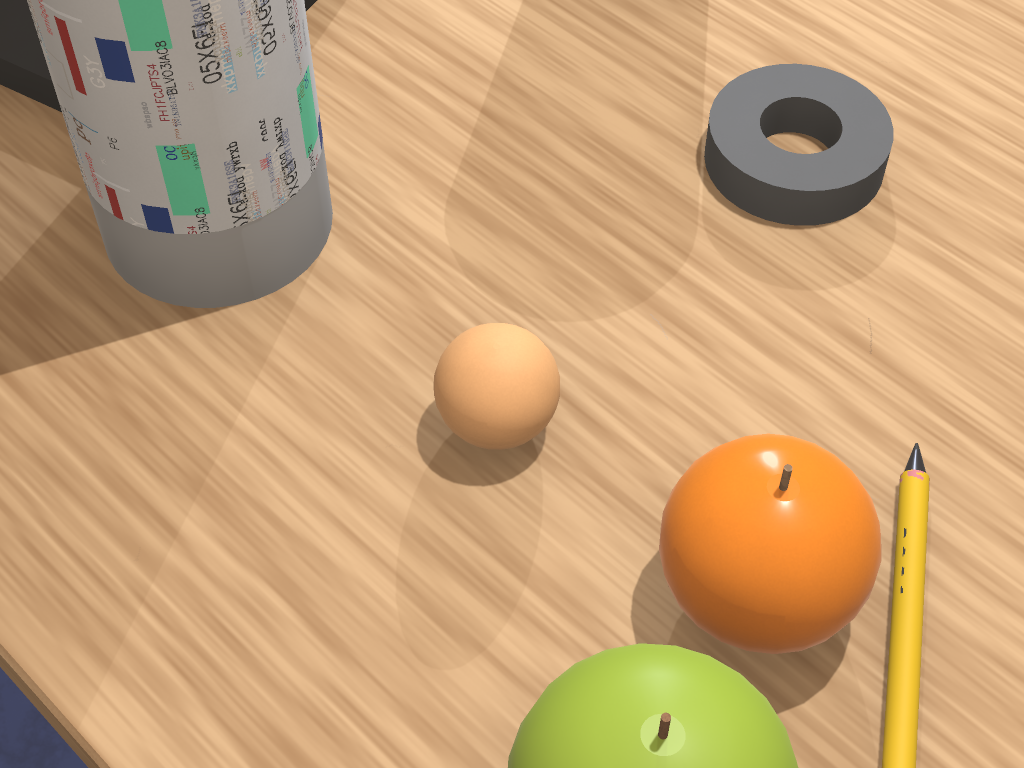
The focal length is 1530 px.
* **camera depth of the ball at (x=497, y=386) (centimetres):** 49
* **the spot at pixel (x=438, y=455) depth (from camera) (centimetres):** 52
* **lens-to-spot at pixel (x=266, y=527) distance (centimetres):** 51
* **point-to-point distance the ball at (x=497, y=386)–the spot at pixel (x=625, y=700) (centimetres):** 13
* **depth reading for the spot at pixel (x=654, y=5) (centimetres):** 67
